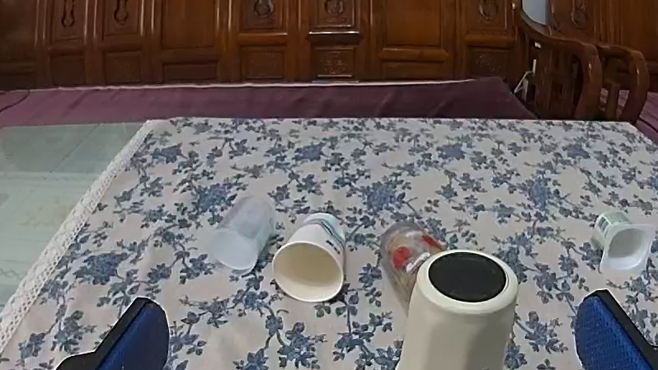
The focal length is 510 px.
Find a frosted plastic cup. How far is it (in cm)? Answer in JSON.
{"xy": [243, 233], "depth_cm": 52.1}
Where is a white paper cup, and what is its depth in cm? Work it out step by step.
Location: (311, 258)
Endpoints: (272, 257), (345, 257)
Apparent span = 345 − 272 = 73 px
Physical span ≈ 7.2 cm
Depth = focal length × physical span ÷ apparent span = 510 × 7.2 ÷ 73 = 50.3 cm
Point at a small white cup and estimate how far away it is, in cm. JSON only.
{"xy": [622, 240], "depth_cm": 52.9}
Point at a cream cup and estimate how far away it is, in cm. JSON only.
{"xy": [458, 351], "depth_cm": 31.1}
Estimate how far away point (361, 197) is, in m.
0.690
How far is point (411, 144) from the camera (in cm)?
85.0
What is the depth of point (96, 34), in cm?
149.2
